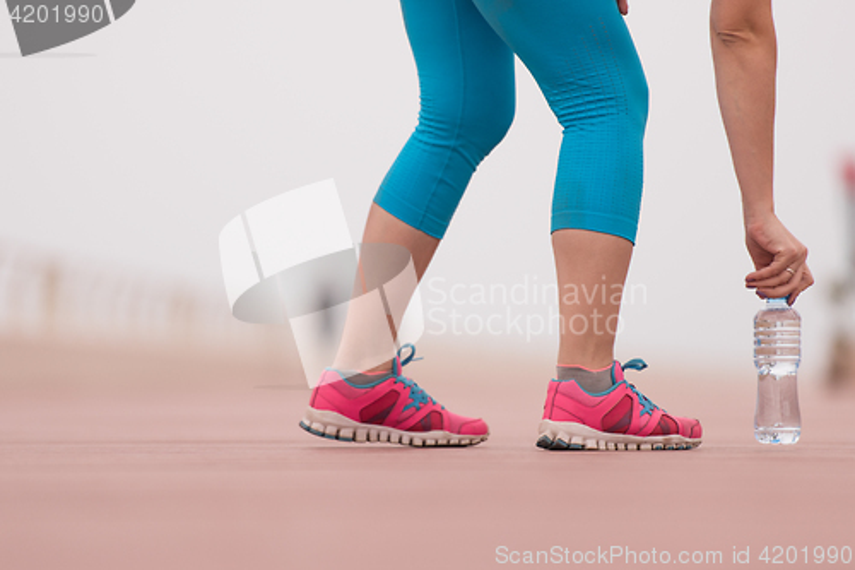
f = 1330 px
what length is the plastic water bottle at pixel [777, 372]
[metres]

about 0.2 m

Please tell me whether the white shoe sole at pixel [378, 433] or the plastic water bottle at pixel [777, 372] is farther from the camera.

the plastic water bottle

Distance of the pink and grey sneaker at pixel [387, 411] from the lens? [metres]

about 1.8 m

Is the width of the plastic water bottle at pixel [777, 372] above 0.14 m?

no

